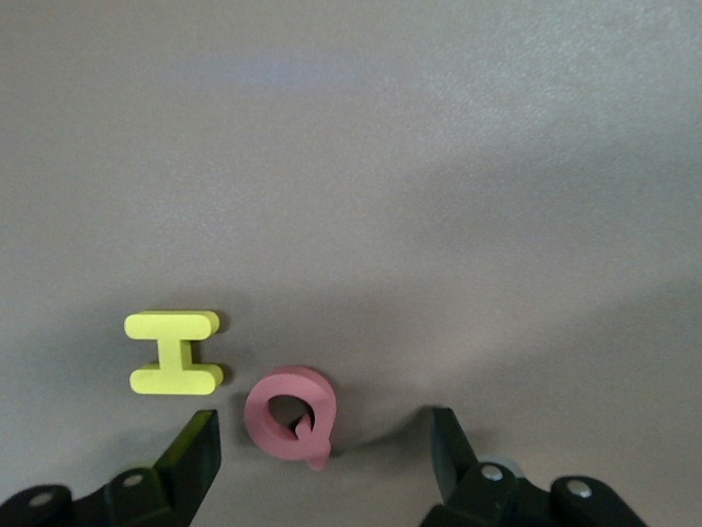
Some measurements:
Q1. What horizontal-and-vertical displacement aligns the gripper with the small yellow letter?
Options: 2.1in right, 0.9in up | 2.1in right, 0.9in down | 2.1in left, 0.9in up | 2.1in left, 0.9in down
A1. 2.1in left, 0.9in up

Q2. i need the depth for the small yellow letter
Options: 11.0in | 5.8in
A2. 5.8in

